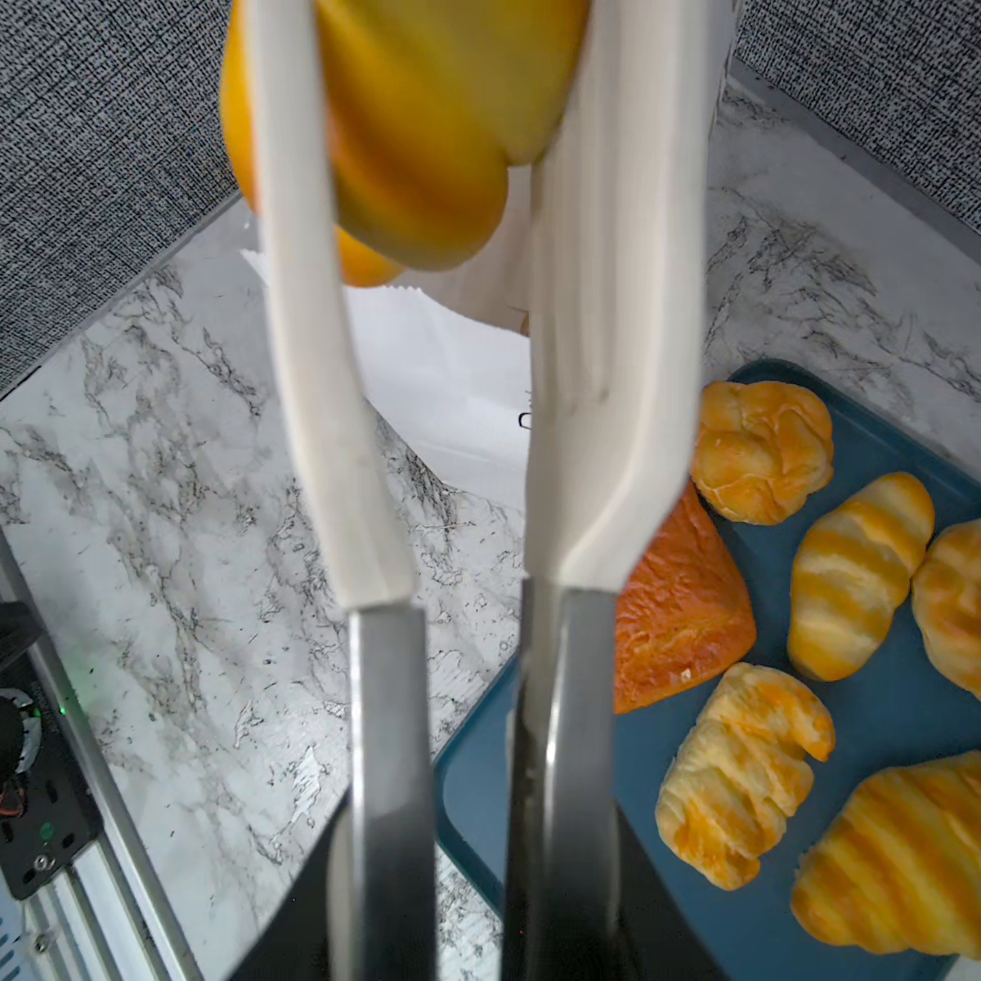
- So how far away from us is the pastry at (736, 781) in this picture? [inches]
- 11.6 in
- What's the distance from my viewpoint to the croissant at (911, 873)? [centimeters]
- 27.4 cm
